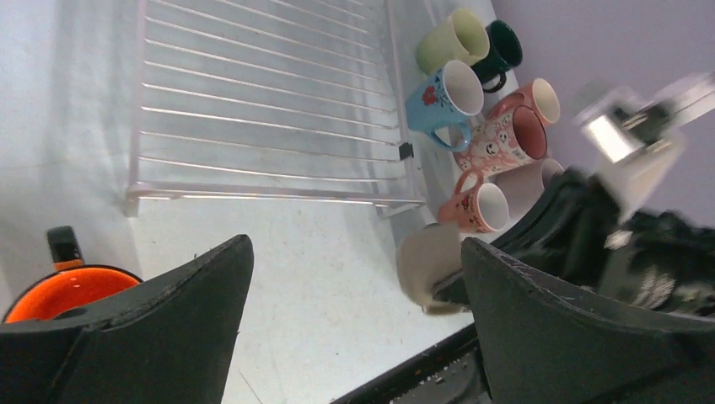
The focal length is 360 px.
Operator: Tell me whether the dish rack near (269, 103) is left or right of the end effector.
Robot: Left, as far as I can tell.
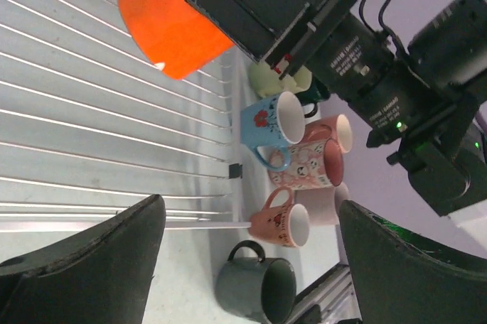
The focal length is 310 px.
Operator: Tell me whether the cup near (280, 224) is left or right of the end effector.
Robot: Right, as far as I can tell.
